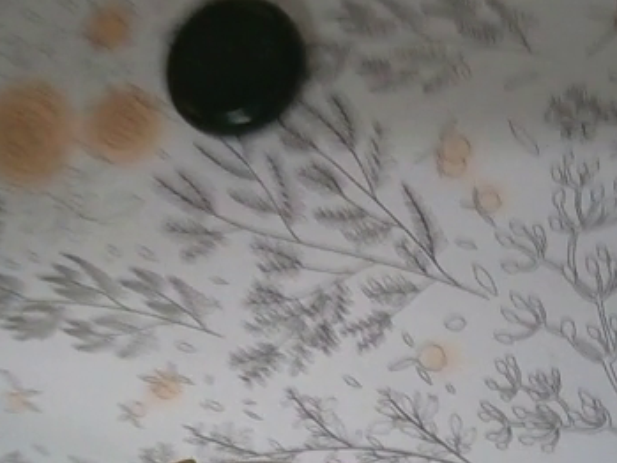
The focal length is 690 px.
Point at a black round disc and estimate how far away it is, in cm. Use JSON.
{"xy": [239, 53], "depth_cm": 22.8}
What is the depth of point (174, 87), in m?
0.236
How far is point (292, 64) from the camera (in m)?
0.225
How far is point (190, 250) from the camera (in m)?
0.252
